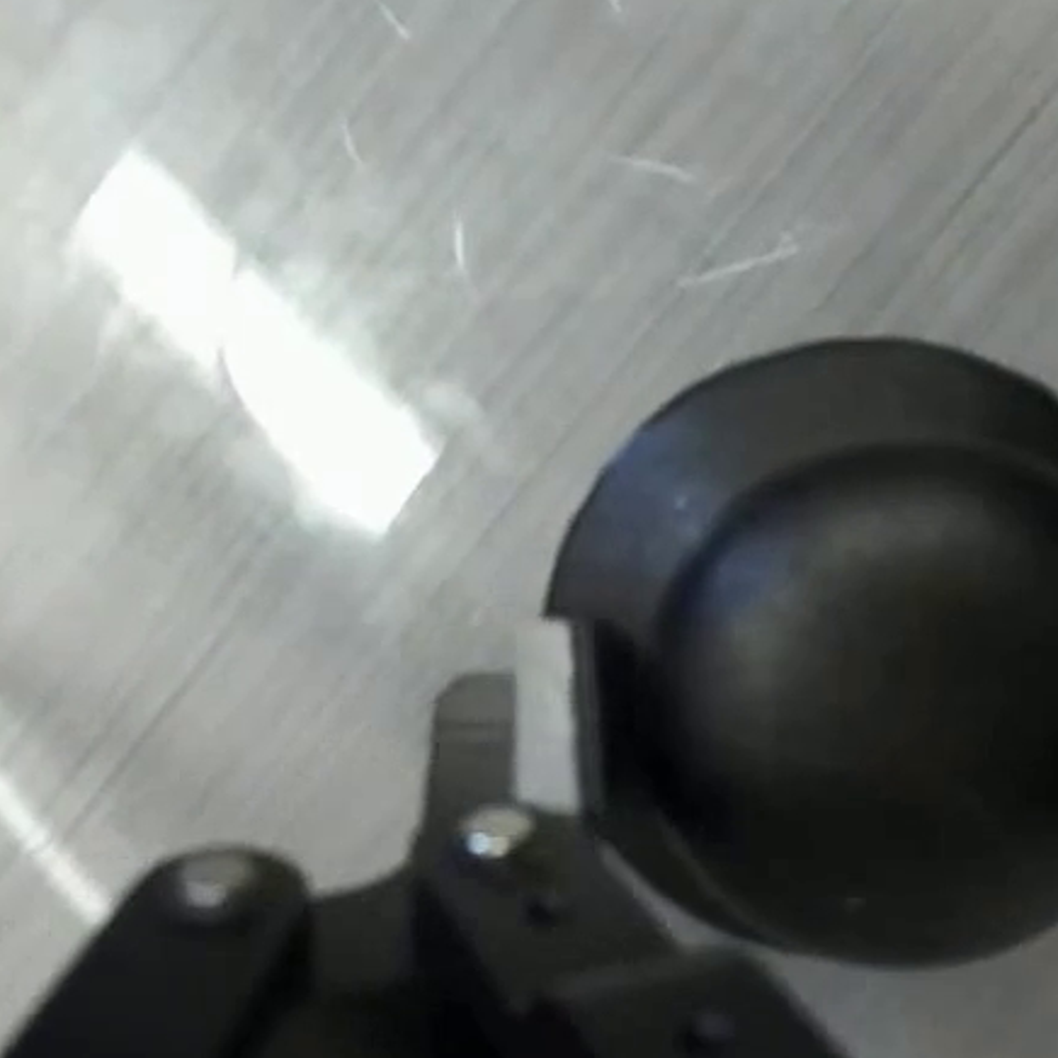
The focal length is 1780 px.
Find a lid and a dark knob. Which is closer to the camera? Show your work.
Lid: at (474, 40), depth ≈ 19.6 cm
Dark knob: at (862, 573), depth ≈ 15.6 cm
Depths: 15.6 < 19.6
Answer: dark knob
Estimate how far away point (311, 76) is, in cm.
19.7
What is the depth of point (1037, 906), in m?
0.164
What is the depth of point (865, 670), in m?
0.156
